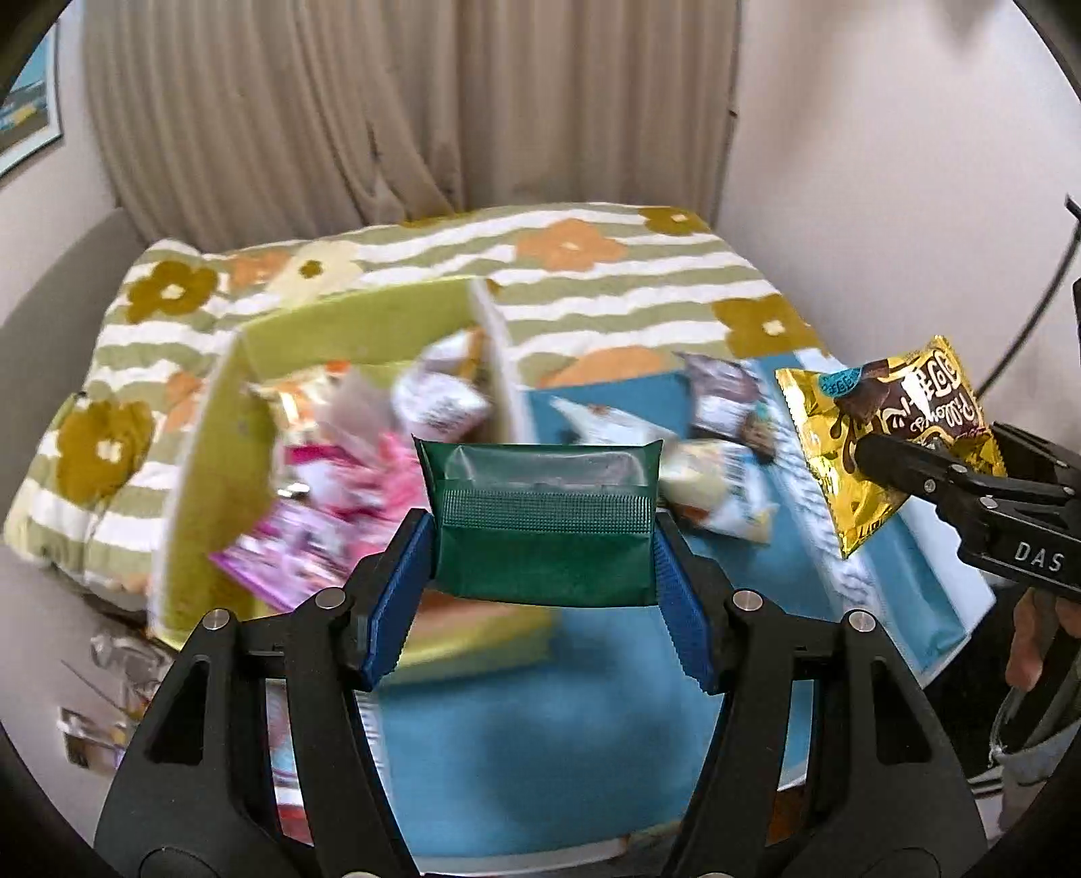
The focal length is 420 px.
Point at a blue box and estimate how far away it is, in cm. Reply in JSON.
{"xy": [555, 743], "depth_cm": 21.7}
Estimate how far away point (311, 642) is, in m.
0.061
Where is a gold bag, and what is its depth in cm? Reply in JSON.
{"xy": [886, 425], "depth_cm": 14.2}
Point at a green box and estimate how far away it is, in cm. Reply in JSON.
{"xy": [223, 473], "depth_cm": 25.8}
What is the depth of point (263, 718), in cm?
5.5
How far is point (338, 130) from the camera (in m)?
0.859
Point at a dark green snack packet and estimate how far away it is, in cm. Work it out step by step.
Position in the image: (540, 527)
Edges: (434, 524), (655, 525)
Span in pixels = sqrt((655 - 434)^2 + (525 - 524)^2) = 221 px
True span ≈ 6.2 cm
Depth = focal length * true span / span in pixels = 420 * 6.2 / 221 = 11.8 cm
